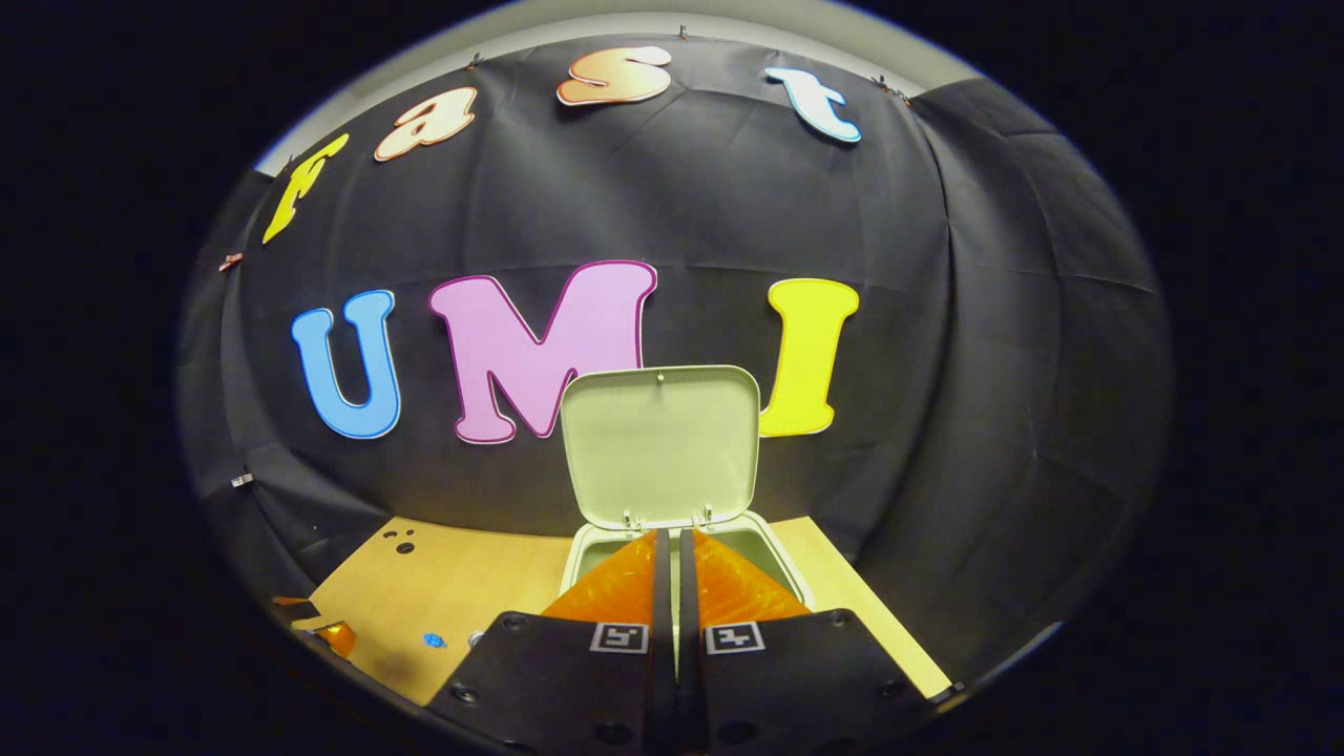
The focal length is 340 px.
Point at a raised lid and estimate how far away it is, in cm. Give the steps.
Position in the image: (662, 445)
Endpoints: (566, 454), (758, 441)
Apparent span = sqrt((758 - 566)**2 + (454 - 441)**2) = 192 px
Physical span ~ 18.1 cm
Distance = focal length * physical span / apparent span = 340 * 18.1 / 192 = 32.1 cm
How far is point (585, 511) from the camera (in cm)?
32.0
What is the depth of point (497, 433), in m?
0.499
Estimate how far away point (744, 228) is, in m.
0.430
